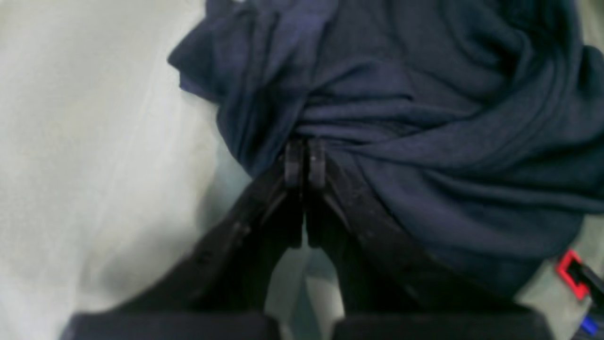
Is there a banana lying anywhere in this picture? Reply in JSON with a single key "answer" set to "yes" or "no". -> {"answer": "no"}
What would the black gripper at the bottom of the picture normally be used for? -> It is used for grasping and holding objects.
Do you think the spot at (572, 274) or the point at (466, 286) is closer to the camera? -> That's the point at (466, 286).
So how far away from us is the spot at (424, 141) in this picture? -> Maybe 15.0 cm.
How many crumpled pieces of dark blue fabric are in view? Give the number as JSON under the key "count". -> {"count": 1}
